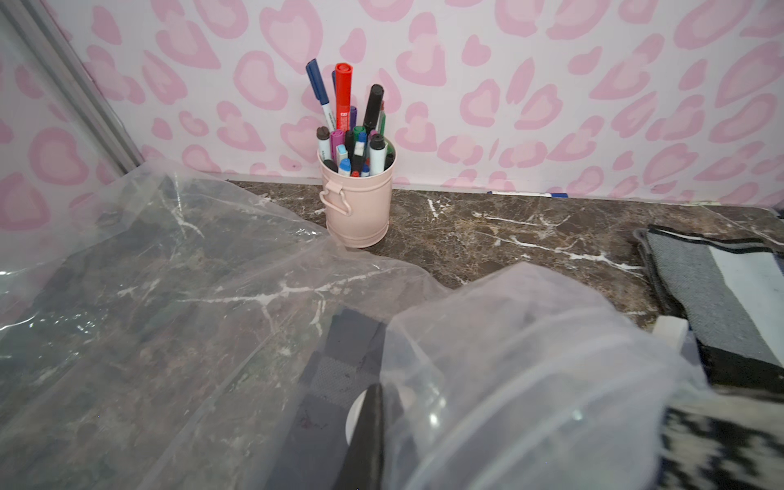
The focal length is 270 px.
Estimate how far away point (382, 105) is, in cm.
29.8
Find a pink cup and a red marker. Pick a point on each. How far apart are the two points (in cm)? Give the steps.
Pink cup: at (355, 198), depth ≈ 31.4 cm
Red marker: at (344, 70), depth ≈ 24.7 cm
Gap in the image plane ≈ 9.8 cm
Depth gap = 31.4 − 24.7 = 6.7 cm
Distance = √(gap in the image plane² + depth gap²) = √(9.8² + 6.7²) = 11.9 cm
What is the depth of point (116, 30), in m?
0.330
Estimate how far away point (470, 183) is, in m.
0.495
